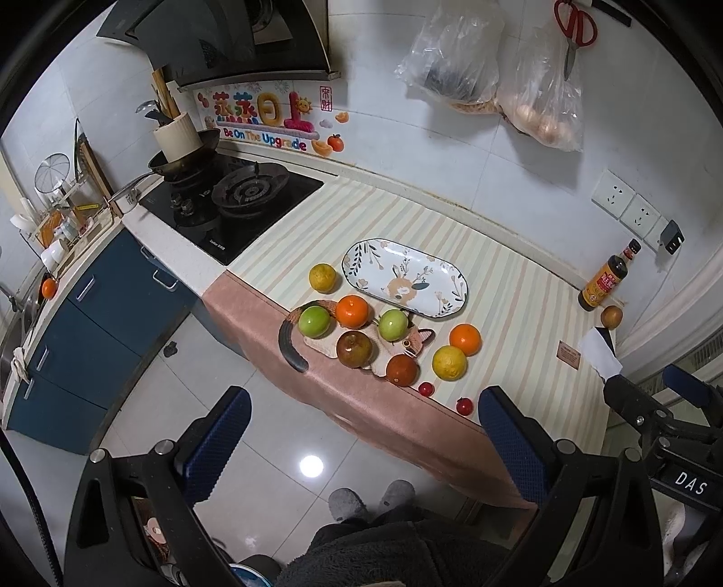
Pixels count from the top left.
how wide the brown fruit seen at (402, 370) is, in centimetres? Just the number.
5.6
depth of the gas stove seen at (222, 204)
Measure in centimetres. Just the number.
69.3
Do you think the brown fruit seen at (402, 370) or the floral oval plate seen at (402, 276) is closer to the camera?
brown fruit
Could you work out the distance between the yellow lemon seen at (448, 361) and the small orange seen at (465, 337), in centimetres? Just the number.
6.6
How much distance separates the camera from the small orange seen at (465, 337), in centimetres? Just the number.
49.0
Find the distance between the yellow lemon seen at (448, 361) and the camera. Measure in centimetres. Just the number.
45.8
